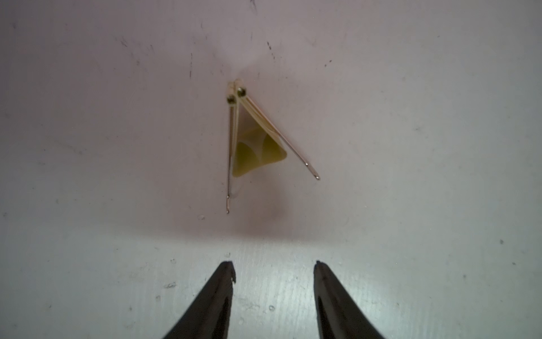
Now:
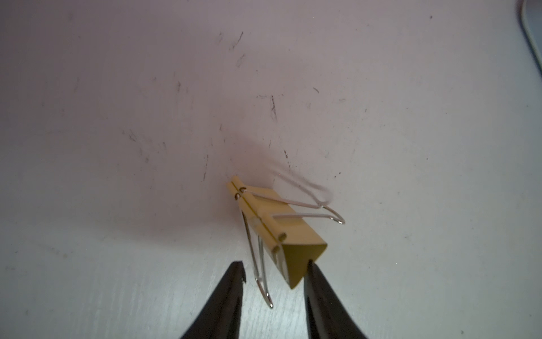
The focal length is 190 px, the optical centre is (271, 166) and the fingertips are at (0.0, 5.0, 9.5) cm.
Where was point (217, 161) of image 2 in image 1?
[201, 60]
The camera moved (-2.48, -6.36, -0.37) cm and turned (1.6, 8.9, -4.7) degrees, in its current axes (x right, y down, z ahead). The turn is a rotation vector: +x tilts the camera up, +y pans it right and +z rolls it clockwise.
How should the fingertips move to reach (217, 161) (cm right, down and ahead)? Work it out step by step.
In image 1: (201, 60)
Lens distortion: small
Without the rotation = (201, 60) rotated by (-1.6, -8.9, 4.7) degrees = (176, 53)
Parallax in y = 53 - 161 = -108 px
Pixels from centre = 53 - 166 = -113 px
Depth = (focal length * move down - pixels from centre * move ahead) / parallax = (190 * (-6.36) - (-113) * (-0.37)) / (-108) = (-1208.4 - 41.81) / (-108) = -1250.21 / (-108) = 11.6 cm
Right of the camera = (x - centre x) * depth / focal length = (217 - 271) * 11.6 / 190 = -3.3 cm
Down from the camera = (y - centre y) * depth / focal length = (161 - 166) * 11.6 / 190 = -0.3 cm
Offset = (right, down, depth) - fingertips = (-3.3, -0.3, 11.6) - (0.0, 5.0, 9.5) = (-3.3, -5.3, 2.1) cm
Between the fingers? no
